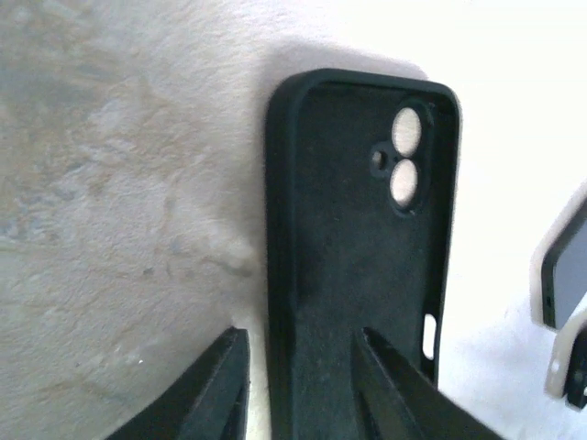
Question: Where's the black rubbery phone case at pixel 358,260 relative to you, gripper frame, all three ways?
Answer: Roughly 0.019 m to the right, 0.008 m up and 0.031 m forward.

